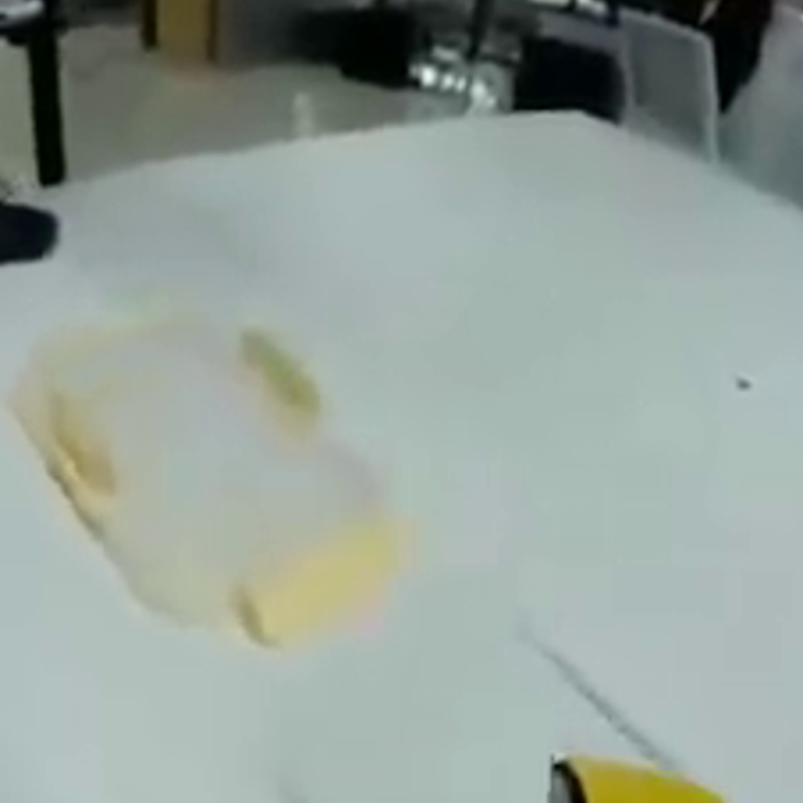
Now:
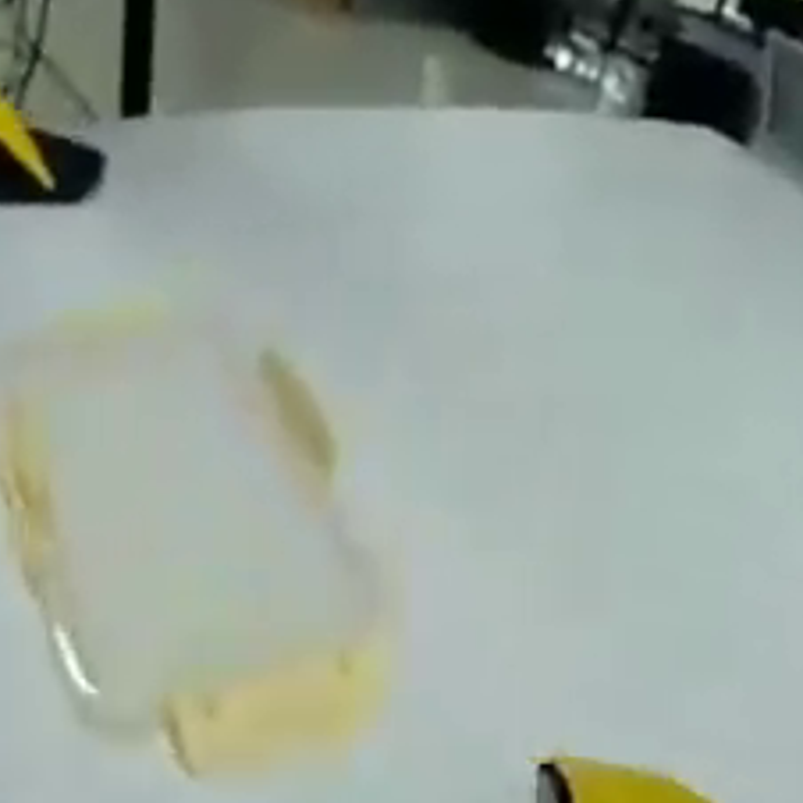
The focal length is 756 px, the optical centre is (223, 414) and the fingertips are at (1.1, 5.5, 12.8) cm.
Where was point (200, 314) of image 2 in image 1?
[177, 322]
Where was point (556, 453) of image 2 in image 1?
[499, 380]
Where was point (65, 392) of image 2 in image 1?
[93, 387]
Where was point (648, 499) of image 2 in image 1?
[583, 406]
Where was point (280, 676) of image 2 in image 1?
[316, 563]
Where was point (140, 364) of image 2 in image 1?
[138, 367]
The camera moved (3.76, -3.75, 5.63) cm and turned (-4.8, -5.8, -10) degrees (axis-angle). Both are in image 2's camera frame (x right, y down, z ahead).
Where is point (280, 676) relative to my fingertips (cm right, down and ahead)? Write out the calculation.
In image 1: (316, 563)
Lens distortion: small
Without the rotation = (316, 563) rotated by (4.8, 5.8, 10) degrees = (371, 521)
Disparity in y = 521 - 676 = -155 px
Pixels from centre = 521 - 414 = 107 px
Depth = (focal length · move down - pixels from centre · move ahead) / disparity = (756 · (-3.75) - 107 · 5.63) / (-155) = (-2835 - 602.41) / (-155) = -3437.41 / (-155) = 22.2 cm
Right of the camera ≈ 1.8 cm
Down from the camera ≈ 8.1 cm
Offset = (right, down, depth) - fingertips = (1.8, 8.1, 22.2) - (1.1, 5.5, 12.8) = (0.7, 2.6, 9.4) cm
Between the fingers? no
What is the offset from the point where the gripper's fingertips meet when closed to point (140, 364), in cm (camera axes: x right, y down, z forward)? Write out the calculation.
In image 1: (138, 367)
Lens distortion: small
Without the rotation = (138, 367) rotated by (4.8, 5.8, 10) degrees = (229, 296)
Disparity in x = 229 - 140 = 89 px
Pixels from centre = 229 - 223 = 6 px
Depth = (focal length · move right - pixels from centre · move ahead) / disparity = (756 · 3.76 - 6 · 5.63) / 89 = (2842.56 - 33.78) / 89 = 2808.78 / 89 = 31.6 cm
Right of the camera = (x - centre x) · depth / focal length = (140 - 223) · 31.6 / 756 = -3.5 cm
Down from the camera = (y - centre y) · depth / focal length = (364 - 414) · 31.6 / 756 = -2.1 cm
Offset = (right, down, depth) - fingertips = (-3.5, -2.1, 31.6) - (1.1, 5.5, 12.8) = (-4.6, -7.6, 18.8) cm
Between the fingers? no
